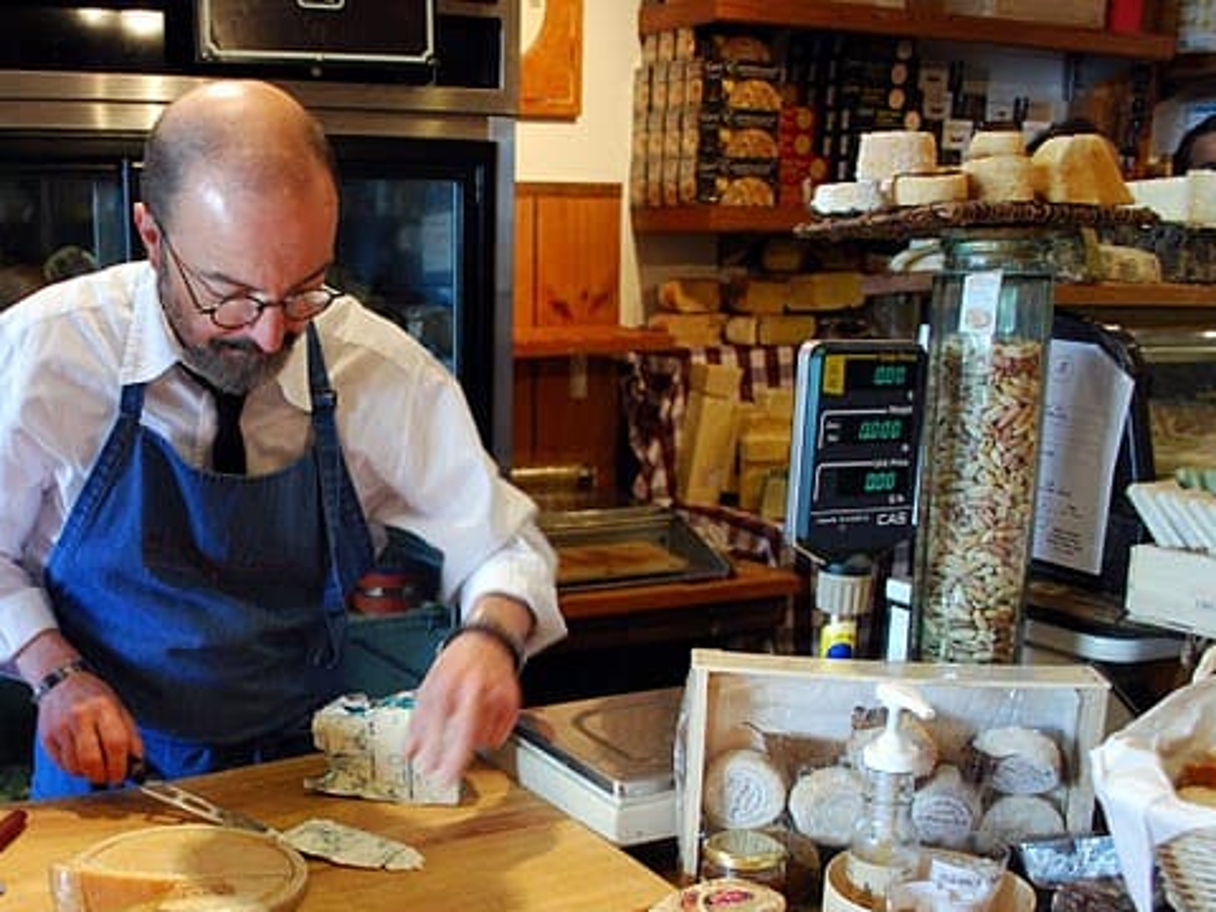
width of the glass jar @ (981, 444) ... 0.1 m
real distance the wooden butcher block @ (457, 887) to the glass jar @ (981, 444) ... 0.6 m
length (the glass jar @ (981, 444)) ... 0.4 m
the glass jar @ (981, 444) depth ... 2.1 m
